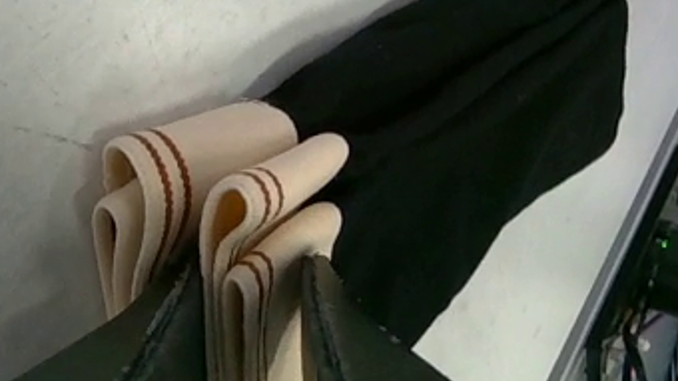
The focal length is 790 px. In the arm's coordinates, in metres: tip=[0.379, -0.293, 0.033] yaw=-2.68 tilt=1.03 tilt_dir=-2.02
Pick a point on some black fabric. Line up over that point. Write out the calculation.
Black fabric: pixel (477, 96)
Spot straight below the gripper: (258, 266)
Offset right in the picture ≈ 0.104 m
Offset up in the picture ≈ 0.014 m
Picture right, in the arm's axes = (cos(yaw), sin(yaw)) = (cos(-2.68), sin(-2.68)) = (-0.895, -0.445)
Picture up, in the arm's axes = (-sin(yaw), cos(yaw)) = (0.445, -0.895)
Move = offset right * picture right + offset up * picture up = 0.104 * (-0.895, -0.445) + 0.014 * (0.445, -0.895) = (-0.087, -0.059) m
Goal = tip + move = (0.379, -0.293) + (-0.087, -0.059) = (0.292, -0.352) m
Length of the move = sqrt((-0.087)^2 + (-0.059)^2) = 0.105 m
Lined up already (within 0.02 m)? 0.105 >= 0.02, so no
